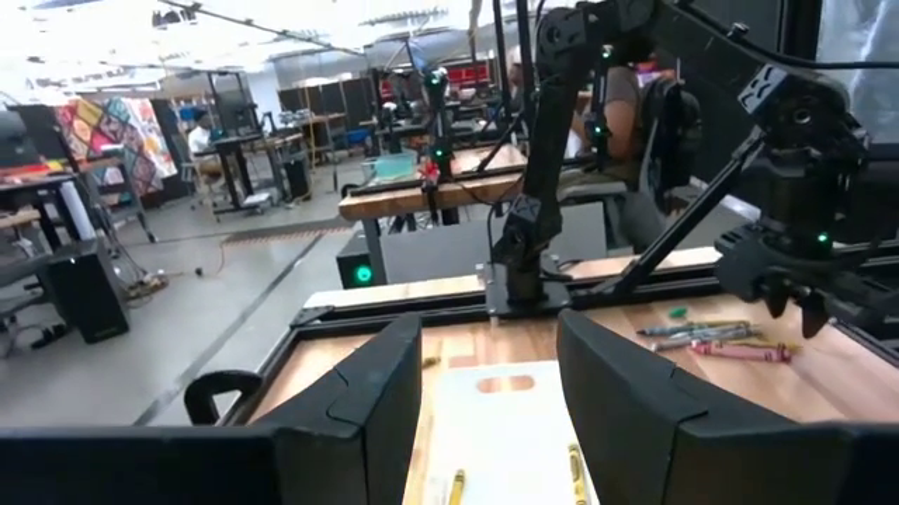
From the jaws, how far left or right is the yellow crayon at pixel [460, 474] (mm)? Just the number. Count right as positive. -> -4
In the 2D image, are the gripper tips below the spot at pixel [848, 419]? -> no
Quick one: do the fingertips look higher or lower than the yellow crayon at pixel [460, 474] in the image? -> higher
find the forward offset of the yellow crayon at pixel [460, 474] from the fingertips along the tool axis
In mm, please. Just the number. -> 234
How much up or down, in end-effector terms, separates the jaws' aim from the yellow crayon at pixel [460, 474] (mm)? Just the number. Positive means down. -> 283
